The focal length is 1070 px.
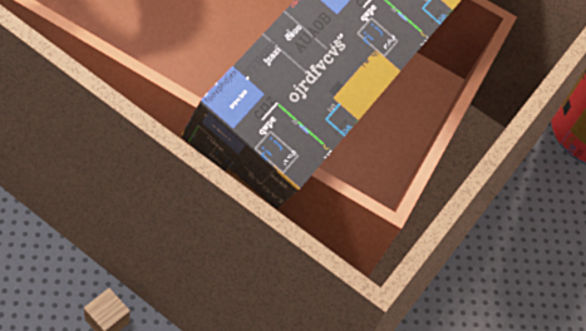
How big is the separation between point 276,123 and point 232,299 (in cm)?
11.0

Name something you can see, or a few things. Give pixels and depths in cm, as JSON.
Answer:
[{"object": "box", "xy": [341, 40], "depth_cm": 61.6}, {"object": "cube", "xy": [107, 315], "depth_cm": 70.1}]

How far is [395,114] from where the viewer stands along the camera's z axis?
74.9 centimetres

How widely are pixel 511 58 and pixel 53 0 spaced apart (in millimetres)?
331

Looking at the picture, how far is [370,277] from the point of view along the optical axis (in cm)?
76.1

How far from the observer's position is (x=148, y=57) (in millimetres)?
724

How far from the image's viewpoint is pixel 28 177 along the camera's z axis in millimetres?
707

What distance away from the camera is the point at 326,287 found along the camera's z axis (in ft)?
1.756

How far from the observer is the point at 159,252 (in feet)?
2.129

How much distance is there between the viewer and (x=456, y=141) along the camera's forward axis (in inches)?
32.62

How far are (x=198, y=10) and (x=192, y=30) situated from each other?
0.019m

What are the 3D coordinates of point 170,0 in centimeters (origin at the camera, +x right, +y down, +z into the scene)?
(-8.7, -11.7, 75.4)

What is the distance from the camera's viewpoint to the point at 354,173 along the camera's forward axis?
715 millimetres

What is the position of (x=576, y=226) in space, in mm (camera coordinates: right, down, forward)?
(214, 46, 809)
